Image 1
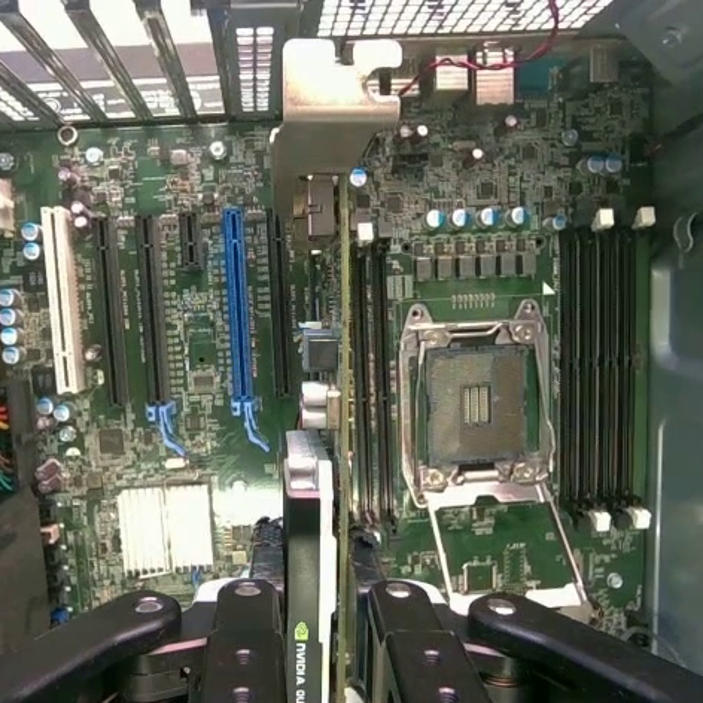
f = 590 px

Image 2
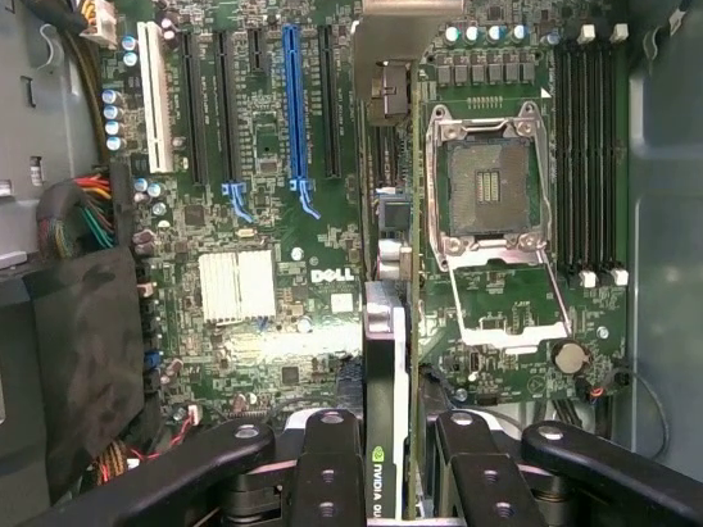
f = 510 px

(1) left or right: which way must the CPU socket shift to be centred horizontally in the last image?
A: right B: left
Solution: B
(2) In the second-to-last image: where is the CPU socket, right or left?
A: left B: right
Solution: B
